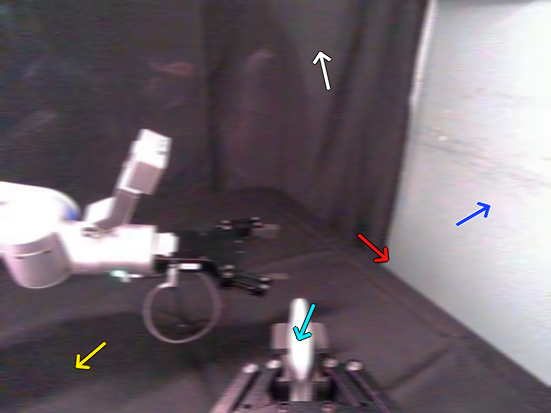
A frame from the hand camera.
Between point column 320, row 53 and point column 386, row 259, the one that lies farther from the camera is point column 386, row 259.
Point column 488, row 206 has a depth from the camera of 73 centimetres.
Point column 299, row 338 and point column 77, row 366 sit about 38 centimetres from each other.
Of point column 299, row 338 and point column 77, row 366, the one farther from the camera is point column 77, row 366.
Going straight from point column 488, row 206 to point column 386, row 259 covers 35 centimetres.
